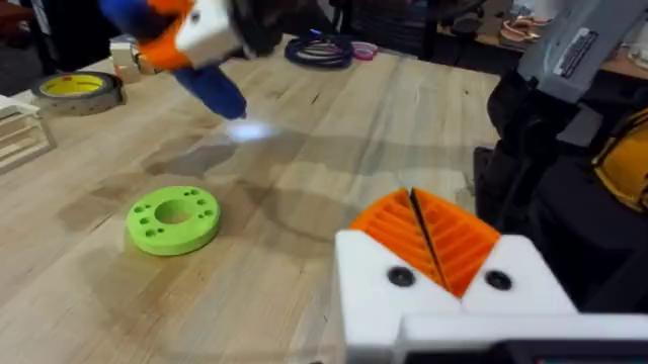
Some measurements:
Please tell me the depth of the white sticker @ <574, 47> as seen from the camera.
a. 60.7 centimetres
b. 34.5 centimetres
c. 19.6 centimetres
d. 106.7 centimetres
b
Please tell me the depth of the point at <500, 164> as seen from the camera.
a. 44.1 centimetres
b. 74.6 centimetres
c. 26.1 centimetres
a
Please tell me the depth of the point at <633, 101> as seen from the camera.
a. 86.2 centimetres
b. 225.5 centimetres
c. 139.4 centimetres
c
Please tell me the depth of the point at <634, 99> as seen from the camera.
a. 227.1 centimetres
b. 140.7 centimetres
b
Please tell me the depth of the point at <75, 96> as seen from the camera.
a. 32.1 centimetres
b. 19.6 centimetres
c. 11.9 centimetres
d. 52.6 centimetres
d
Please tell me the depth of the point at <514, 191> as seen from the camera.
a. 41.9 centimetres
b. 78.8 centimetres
a
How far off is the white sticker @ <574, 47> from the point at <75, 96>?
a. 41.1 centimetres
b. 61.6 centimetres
b
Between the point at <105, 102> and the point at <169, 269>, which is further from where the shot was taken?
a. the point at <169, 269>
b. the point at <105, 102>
b
